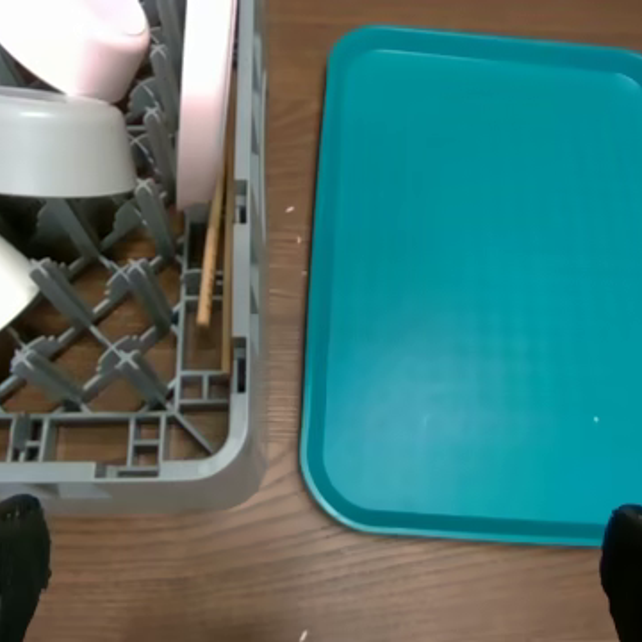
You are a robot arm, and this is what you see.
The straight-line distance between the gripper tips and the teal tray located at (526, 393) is 33 centimeters.
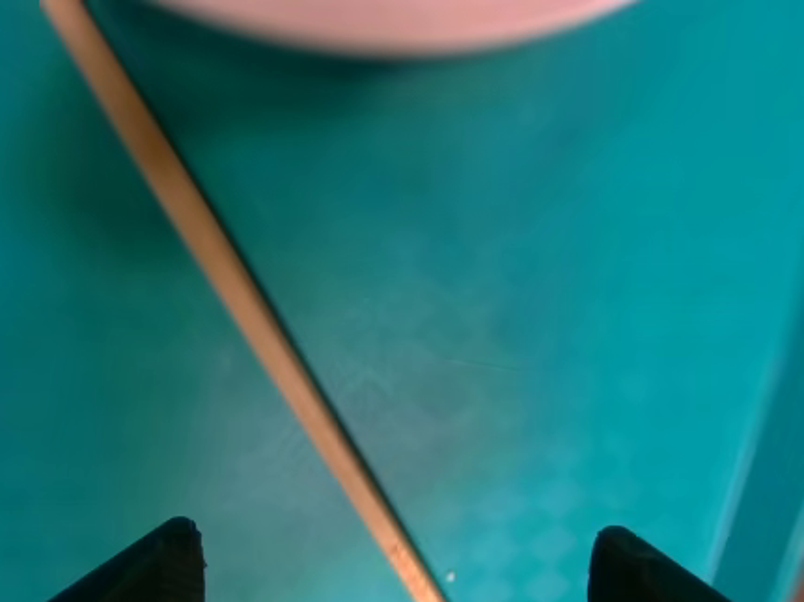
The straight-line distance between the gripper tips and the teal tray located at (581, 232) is 8 centimeters.
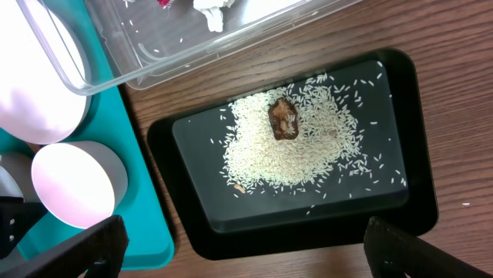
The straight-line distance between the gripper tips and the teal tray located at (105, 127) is 31 centimeters.
